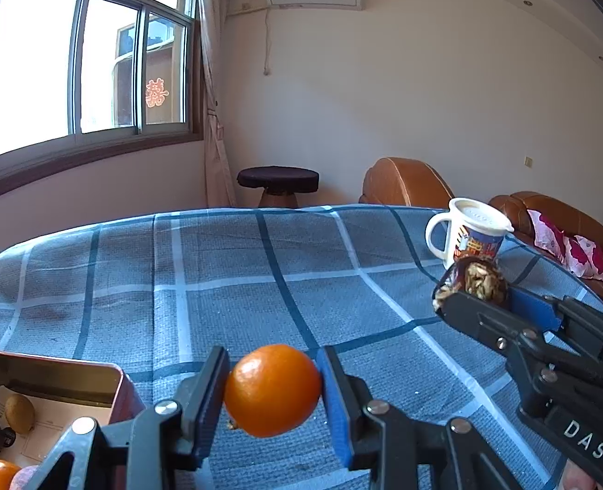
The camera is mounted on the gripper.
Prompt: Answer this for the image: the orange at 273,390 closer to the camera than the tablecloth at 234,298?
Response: Yes.

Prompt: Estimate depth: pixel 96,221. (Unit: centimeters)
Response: Depth: 113 cm.

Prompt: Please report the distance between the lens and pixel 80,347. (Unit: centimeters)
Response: Approximately 18 cm.

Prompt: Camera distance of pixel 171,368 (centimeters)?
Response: That's 18 cm.

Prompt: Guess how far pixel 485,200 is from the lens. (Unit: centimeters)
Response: It's 224 cm away.

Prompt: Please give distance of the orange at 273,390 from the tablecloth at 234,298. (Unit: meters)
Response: ~0.19 m

